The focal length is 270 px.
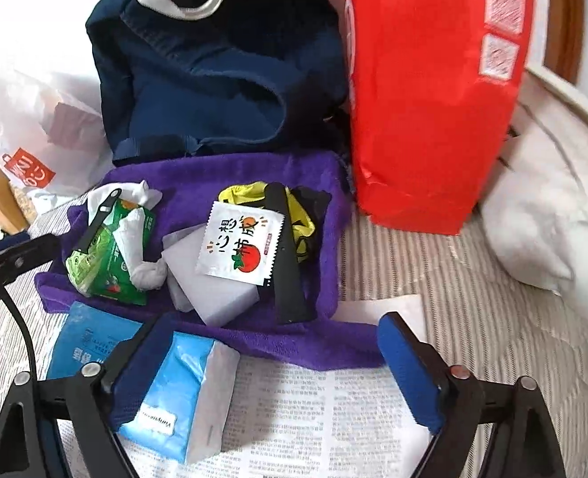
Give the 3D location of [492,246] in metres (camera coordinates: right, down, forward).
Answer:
(0.204, 0.007, 0.227)

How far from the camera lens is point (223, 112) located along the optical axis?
0.333m

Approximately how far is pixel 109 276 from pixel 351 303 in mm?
230

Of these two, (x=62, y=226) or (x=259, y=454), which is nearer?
(x=259, y=454)

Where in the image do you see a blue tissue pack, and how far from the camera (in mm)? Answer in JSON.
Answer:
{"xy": [177, 399], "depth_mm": 134}

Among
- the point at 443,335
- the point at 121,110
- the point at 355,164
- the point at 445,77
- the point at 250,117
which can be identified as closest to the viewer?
the point at 445,77

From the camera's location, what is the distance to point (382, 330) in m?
0.103

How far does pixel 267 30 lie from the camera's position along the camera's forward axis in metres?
0.250

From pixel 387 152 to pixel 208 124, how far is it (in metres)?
0.247

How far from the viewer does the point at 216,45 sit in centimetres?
24.3

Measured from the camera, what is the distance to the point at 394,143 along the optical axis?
18.7 centimetres

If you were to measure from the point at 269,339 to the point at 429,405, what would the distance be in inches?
5.03

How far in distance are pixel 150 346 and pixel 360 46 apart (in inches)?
8.82

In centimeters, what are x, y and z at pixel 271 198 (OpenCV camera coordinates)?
(-2.0, -3.7, 24.5)

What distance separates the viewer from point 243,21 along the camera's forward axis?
23.6 cm

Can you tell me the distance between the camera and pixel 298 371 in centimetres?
19.3

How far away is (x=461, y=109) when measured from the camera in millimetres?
145

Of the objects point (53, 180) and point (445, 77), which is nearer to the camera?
point (445, 77)
